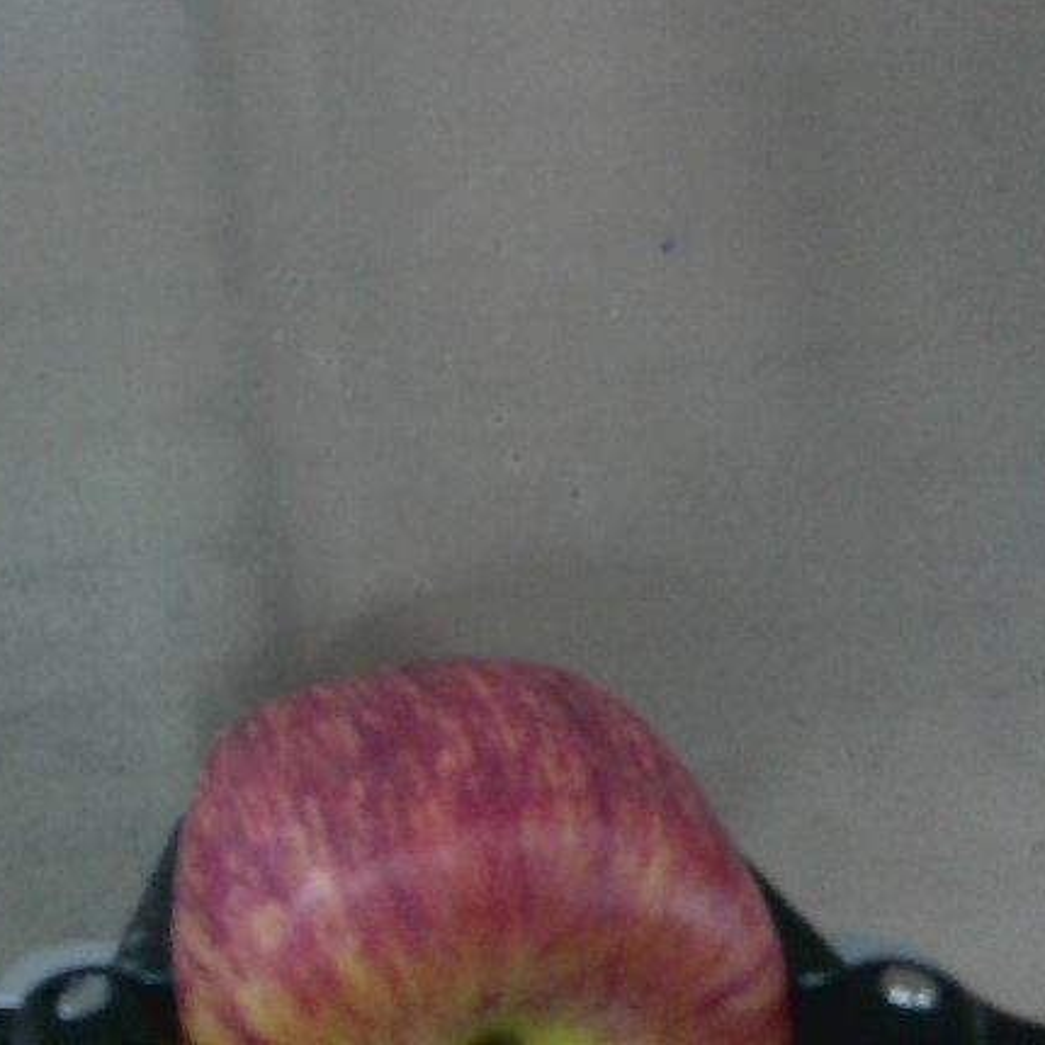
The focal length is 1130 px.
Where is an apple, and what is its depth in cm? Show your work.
Location: (438, 851)
Edge pixels: (181, 850), (732, 850)
Size in the image = 732 - 181 = 551 px
Real size ≈ 6.2 cm
Distance = focal length × real size / size in the image = 1130 × 6.2 / 551 = 12.7 cm
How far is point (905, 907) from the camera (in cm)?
18.4
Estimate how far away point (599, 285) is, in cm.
18.3
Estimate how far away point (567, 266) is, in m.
0.183
